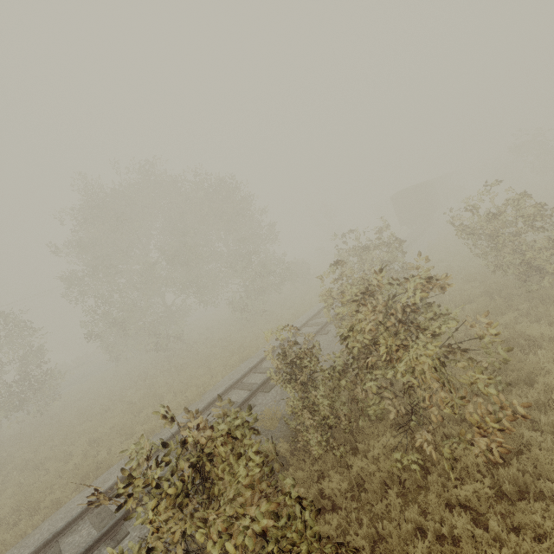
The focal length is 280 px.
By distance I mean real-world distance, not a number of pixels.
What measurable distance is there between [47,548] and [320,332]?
10.4 m

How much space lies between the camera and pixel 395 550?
4098 mm

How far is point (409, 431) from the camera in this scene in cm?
620

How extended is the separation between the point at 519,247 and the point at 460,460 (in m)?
8.22

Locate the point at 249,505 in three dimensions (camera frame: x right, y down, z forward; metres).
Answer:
(-0.35, 2.98, 3.60)

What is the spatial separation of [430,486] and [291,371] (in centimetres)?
345

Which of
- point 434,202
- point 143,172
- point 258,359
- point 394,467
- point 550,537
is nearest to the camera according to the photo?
point 550,537

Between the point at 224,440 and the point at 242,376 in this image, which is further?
the point at 242,376

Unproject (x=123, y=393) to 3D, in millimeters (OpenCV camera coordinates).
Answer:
(-9447, 7158, 17031)

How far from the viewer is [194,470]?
4086mm

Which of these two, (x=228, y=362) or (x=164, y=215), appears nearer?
(x=228, y=362)

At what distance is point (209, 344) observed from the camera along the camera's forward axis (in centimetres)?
1995

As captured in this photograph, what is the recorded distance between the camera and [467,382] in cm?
488

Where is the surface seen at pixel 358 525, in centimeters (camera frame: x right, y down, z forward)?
(148, 451, 502)

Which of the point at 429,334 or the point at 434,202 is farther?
the point at 434,202

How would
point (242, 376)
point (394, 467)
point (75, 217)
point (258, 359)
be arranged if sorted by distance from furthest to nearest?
1. point (75, 217)
2. point (258, 359)
3. point (242, 376)
4. point (394, 467)

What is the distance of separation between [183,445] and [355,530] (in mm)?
3487

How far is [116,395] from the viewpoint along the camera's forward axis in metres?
17.0

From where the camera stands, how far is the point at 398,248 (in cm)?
1239

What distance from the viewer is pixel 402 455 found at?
213 inches

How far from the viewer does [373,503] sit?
5320 millimetres

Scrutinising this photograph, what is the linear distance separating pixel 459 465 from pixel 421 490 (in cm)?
95

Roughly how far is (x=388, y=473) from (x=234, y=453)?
3163mm
